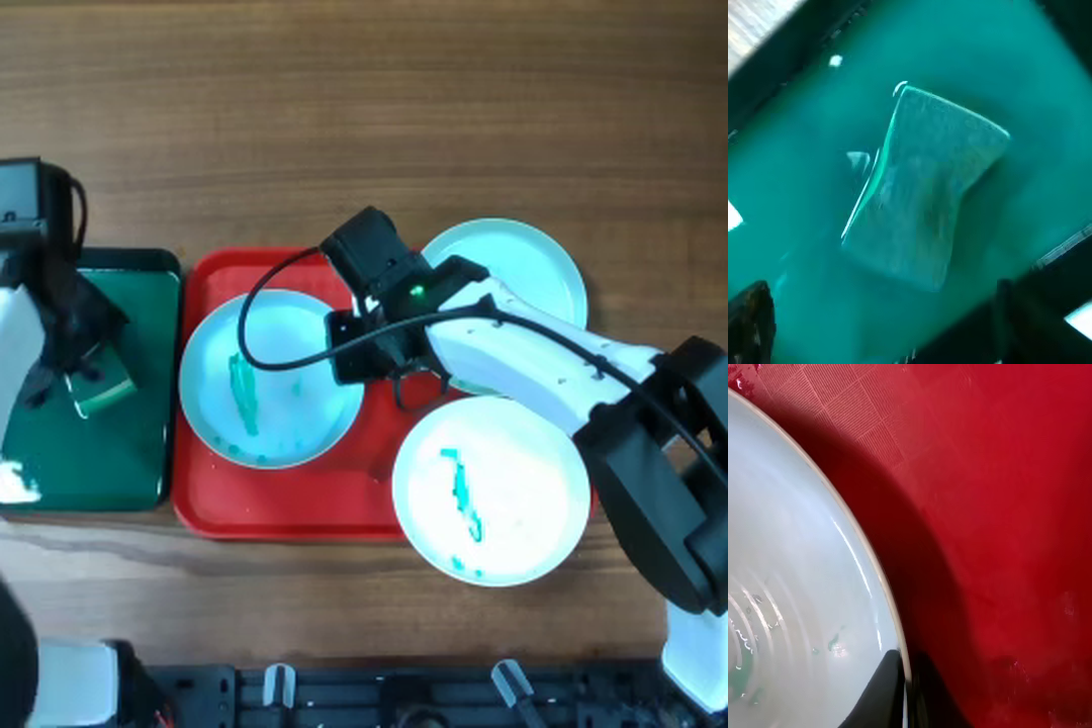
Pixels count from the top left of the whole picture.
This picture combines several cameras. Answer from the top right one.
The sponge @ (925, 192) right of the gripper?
Yes.

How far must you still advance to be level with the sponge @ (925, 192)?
72mm more.

